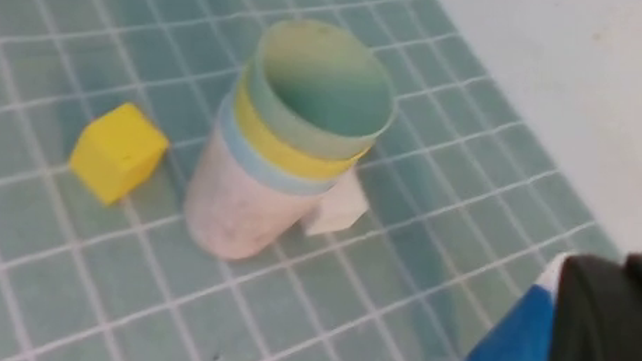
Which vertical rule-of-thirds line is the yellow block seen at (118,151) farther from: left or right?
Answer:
right
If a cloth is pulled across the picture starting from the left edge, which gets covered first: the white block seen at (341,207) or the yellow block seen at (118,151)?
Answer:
the yellow block
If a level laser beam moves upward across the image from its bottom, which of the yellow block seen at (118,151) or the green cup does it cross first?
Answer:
the yellow block
